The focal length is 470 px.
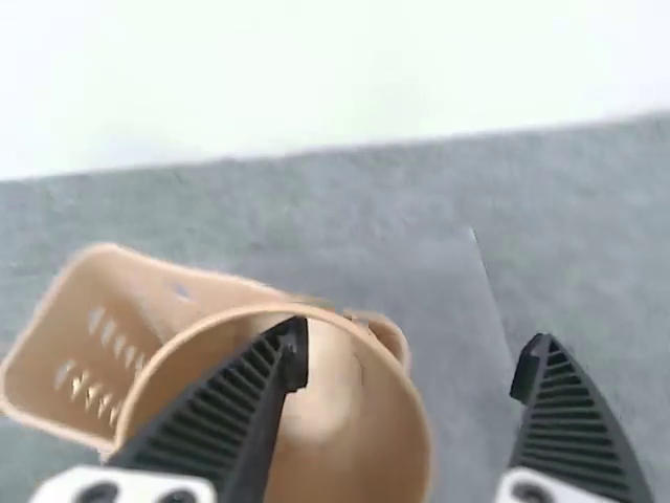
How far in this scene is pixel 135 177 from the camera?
0.43m

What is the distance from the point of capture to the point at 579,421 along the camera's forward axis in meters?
0.09

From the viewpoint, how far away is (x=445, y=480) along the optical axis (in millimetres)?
311

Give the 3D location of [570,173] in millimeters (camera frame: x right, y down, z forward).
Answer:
(214, -75, 453)

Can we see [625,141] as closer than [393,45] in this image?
No

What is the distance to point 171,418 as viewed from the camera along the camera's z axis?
8.8cm

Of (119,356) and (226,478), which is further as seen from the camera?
(119,356)

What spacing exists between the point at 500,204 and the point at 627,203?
117 millimetres

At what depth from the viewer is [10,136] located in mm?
383

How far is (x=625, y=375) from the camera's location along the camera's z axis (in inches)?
13.82

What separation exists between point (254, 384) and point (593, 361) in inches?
12.95

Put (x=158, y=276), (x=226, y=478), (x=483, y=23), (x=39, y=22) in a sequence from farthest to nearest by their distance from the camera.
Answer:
(x=483, y=23)
(x=39, y=22)
(x=158, y=276)
(x=226, y=478)

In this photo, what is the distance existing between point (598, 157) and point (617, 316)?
0.17m

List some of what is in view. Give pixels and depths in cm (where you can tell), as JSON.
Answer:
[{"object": "leaning cup", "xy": [345, 410]}, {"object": "basket", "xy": [74, 355], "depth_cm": 21.6}]

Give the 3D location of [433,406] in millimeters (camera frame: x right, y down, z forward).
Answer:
(63, 109, 335)

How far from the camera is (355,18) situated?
13.80 inches

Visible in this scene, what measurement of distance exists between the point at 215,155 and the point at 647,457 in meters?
0.42

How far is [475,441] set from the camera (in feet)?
1.06
